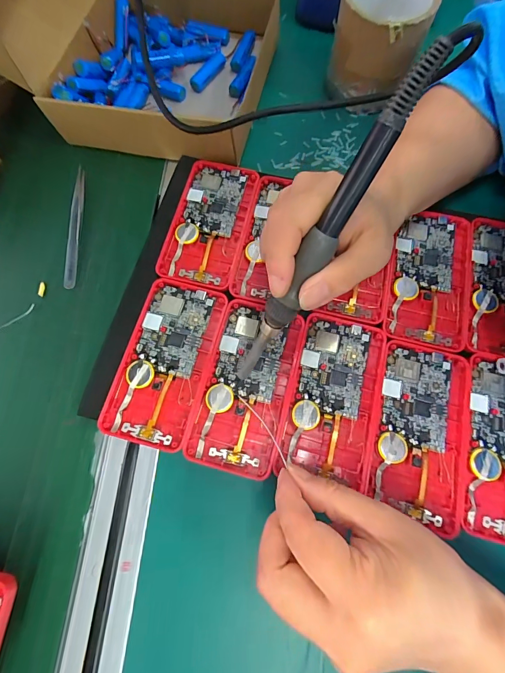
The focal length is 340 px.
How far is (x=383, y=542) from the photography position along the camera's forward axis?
0.578 feet

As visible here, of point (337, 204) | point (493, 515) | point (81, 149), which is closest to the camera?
point (337, 204)

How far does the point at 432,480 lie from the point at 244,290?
0.628ft

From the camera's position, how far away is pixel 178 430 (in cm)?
24.8

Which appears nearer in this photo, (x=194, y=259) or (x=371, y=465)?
(x=371, y=465)

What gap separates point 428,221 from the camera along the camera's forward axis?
0.289 meters

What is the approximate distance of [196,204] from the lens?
0.295 meters

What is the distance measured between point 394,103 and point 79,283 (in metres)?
0.279

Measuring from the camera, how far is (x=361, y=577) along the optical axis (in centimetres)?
15.8

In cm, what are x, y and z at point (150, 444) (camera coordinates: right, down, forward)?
(-7.0, 7.2, 24.2)

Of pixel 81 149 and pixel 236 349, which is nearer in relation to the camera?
pixel 236 349

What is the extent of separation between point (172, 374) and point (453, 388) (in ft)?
0.682

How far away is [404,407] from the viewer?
0.250 metres

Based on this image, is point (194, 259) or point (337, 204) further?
point (194, 259)

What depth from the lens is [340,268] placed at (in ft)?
0.582

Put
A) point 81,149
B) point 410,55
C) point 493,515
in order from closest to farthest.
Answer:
point 493,515, point 410,55, point 81,149

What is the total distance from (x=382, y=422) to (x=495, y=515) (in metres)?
0.090

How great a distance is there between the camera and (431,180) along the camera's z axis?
0.243 metres

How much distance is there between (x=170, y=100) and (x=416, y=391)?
1.228ft

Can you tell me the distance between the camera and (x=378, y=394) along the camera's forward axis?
9.93 inches

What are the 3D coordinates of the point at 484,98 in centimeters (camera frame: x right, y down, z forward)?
(17.6, -18.1, 24.0)

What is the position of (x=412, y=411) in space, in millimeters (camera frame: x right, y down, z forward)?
(115, 53, 249)

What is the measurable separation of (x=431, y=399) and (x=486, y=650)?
0.429 ft
